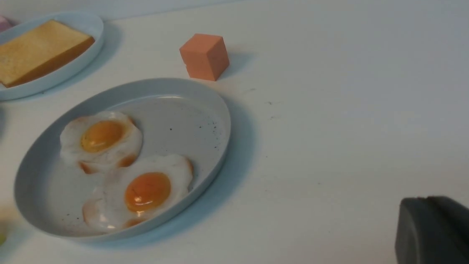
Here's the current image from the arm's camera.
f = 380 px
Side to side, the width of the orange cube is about 5 cm.
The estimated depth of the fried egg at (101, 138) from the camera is 37 cm.
